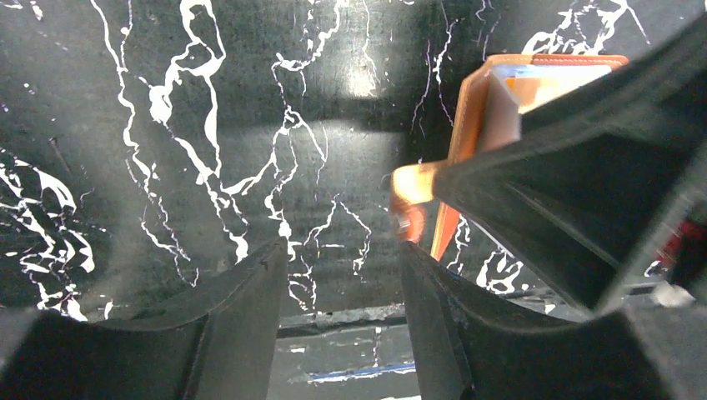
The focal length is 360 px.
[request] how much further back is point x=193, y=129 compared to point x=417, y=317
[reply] 96 mm
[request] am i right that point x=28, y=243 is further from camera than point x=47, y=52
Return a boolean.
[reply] true
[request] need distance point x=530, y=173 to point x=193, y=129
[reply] 177 mm
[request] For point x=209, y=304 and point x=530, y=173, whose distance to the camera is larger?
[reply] point x=530, y=173
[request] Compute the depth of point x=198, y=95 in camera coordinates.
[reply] 199 mm
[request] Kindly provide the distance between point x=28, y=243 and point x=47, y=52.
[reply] 131 mm
